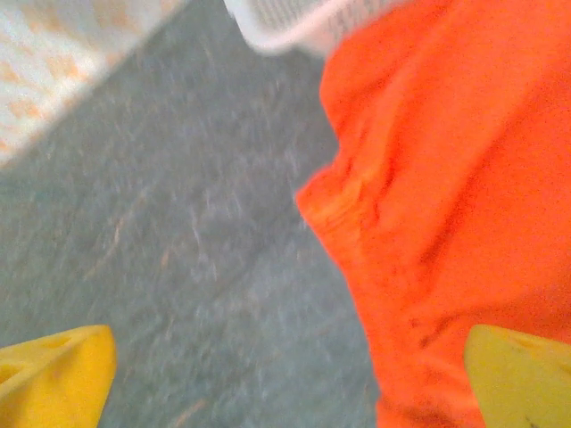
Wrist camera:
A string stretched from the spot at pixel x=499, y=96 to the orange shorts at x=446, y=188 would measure 5.3 cm.
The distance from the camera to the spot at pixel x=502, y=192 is 16.3 cm.
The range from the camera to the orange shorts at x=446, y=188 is 17.1 cm.
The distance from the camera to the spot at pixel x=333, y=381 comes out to 29.4 cm.
